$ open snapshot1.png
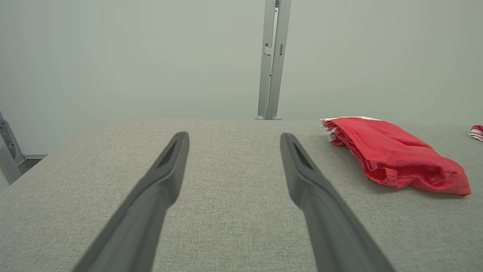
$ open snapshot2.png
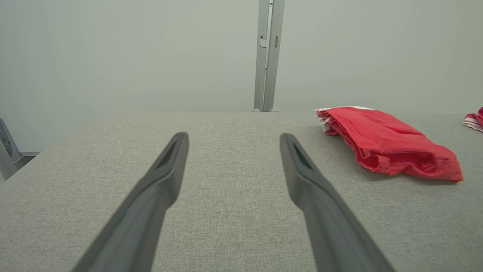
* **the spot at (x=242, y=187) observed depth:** 29.4 centimeters
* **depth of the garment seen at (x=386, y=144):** 29.9 centimeters
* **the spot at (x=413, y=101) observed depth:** 89.1 centimeters
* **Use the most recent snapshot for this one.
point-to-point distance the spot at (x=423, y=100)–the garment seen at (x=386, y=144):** 81.0 centimeters
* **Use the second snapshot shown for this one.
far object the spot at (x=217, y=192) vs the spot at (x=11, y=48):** The spot at (x=11, y=48)
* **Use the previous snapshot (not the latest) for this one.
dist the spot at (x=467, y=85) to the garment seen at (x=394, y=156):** 88.7 centimeters
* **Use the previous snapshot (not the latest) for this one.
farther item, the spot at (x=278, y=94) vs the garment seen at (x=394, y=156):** The spot at (x=278, y=94)
